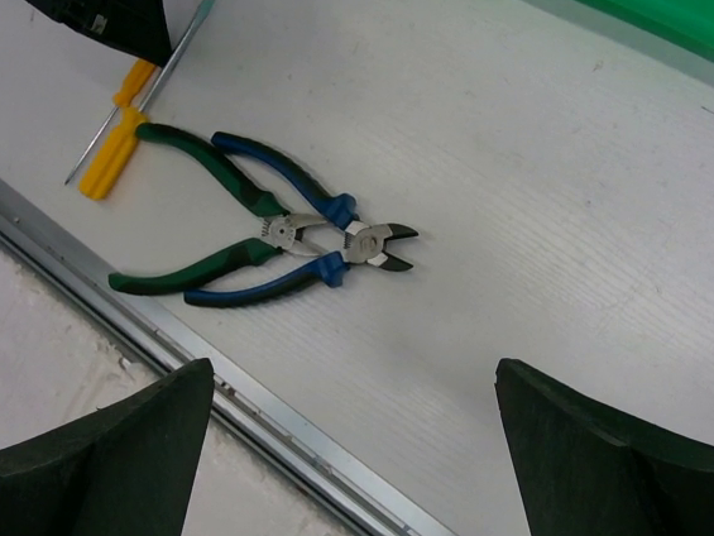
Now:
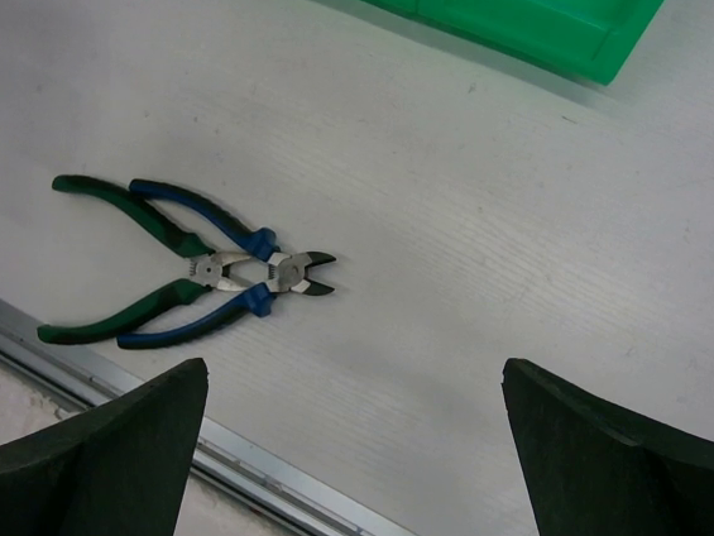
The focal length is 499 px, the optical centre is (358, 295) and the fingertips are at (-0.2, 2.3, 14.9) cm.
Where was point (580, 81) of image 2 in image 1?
out of view
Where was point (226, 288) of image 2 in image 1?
[298, 253]
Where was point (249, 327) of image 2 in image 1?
[318, 300]
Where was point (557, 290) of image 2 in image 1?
[667, 303]
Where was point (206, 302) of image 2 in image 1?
[276, 266]
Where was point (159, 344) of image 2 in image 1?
[225, 304]
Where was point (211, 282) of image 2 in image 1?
[283, 244]
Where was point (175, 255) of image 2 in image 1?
[249, 213]
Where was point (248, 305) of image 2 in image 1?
[320, 273]
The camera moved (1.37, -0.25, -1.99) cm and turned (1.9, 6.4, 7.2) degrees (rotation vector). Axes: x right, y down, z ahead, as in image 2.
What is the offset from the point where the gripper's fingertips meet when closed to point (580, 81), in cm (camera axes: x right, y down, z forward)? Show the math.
In image 1: out of view, so can't triangulate
Depth ≈ 30.4 cm
Right of the camera ≈ 13.7 cm
Down from the camera ≈ -13.2 cm
From the fingertips = (right, down, depth) − fingertips = (13.7, -13.2, 30.4) − (-0.2, 2.3, 14.9) = (13.9, -15.5, 15.5) cm
Would the fingertips close on that exact spot? no
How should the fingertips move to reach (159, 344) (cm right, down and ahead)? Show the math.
In image 1: (225, 304)
Lens distortion: small
Without the rotation = (225, 304) rotated by (-1.9, -6.4, -7.2) degrees = (166, 342)
Shift in x = 166 − 159 = 7 px, too small to triangulate
Depth ≈ 31.9 cm
Right of the camera = (x − centre x) × depth / focal length = (159 − 358) × 31.9 / 499 = -12.7 cm
Down from the camera = (y − centre y) × depth / focal length = (344 − 295) × 31.9 / 499 = 3.1 cm
From the fingertips = (right, down, depth) − fingertips = (-12.7, 3.1, 31.9) − (-0.2, 2.3, 14.9) = (-12.5, 0.8, 17.0) cm
Would the fingertips close on that exact spot? no
